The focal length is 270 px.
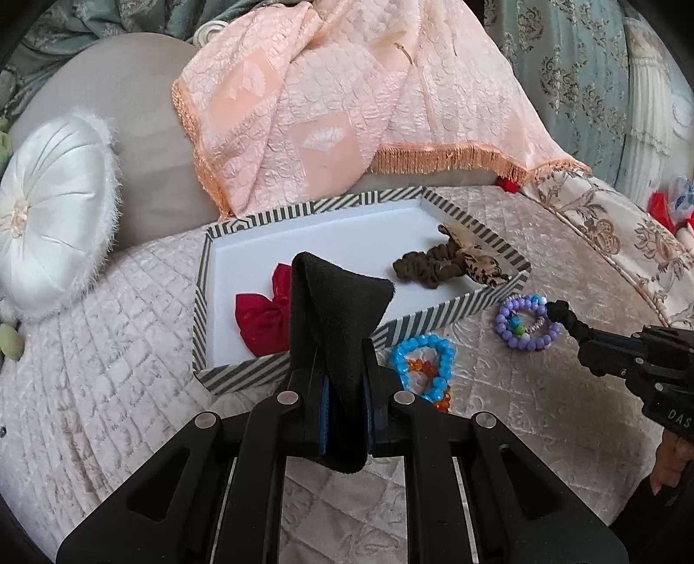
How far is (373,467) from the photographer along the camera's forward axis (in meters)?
0.13

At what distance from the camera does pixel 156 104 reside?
275mm

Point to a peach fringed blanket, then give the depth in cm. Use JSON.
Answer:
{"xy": [347, 109], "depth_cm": 33.6}

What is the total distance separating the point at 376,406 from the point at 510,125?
0.60 metres

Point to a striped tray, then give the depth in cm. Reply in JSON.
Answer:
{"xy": [330, 204], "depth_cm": 32.8}

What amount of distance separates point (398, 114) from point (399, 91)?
40 mm

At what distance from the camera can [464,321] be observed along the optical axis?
8.29 inches

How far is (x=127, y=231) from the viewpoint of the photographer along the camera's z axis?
36.7 cm

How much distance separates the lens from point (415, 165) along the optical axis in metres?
0.40

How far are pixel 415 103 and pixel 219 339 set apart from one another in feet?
1.40

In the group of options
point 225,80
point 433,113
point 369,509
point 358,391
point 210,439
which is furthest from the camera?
point 433,113

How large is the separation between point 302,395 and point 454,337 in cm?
15.7

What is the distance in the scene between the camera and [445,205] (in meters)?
0.32

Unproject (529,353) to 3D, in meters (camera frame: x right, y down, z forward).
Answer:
(0.153, 0.056, 0.177)

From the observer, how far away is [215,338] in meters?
0.20

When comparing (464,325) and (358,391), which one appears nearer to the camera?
(358,391)

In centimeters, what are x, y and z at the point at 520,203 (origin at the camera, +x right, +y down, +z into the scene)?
(33.9, -15.7, 41.6)

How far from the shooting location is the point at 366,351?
0.10 meters

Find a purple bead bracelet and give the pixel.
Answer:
(525, 321)

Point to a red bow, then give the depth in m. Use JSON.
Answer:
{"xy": [265, 317], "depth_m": 0.191}

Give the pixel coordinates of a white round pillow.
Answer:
(52, 213)

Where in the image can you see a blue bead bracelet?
(425, 360)
